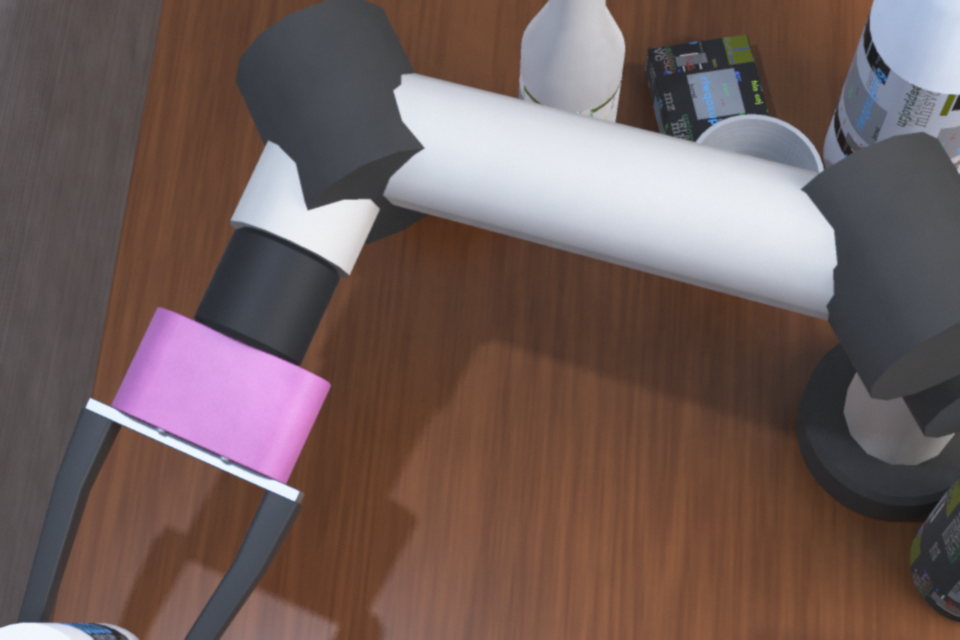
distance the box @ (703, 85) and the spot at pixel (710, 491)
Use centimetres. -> 26.6 cm.
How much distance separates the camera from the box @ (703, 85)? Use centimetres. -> 120.7 cm.
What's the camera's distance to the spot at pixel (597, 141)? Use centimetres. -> 88.7 cm.
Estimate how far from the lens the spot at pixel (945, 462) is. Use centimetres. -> 109.7 cm.
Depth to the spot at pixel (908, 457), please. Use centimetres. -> 108.4 cm.
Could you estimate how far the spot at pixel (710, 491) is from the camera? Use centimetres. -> 112.5 cm.
